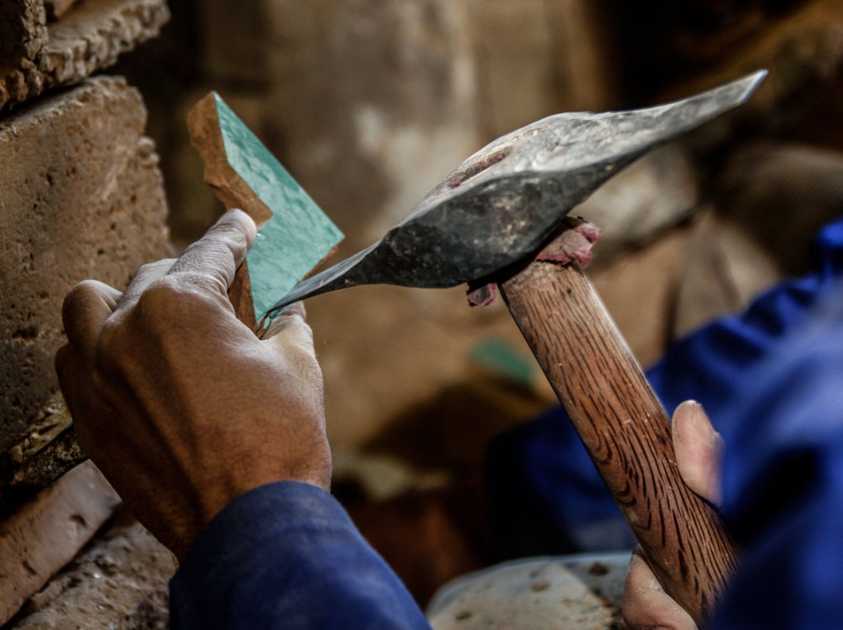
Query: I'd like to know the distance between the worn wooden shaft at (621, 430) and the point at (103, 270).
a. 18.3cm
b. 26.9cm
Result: b.
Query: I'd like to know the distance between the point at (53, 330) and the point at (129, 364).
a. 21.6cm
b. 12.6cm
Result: b.
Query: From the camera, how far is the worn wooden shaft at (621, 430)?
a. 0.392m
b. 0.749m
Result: a.
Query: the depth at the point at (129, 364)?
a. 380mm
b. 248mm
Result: a.
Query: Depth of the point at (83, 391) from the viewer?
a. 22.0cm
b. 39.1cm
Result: b.
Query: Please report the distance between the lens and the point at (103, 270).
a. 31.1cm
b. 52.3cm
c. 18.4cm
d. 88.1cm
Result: b.
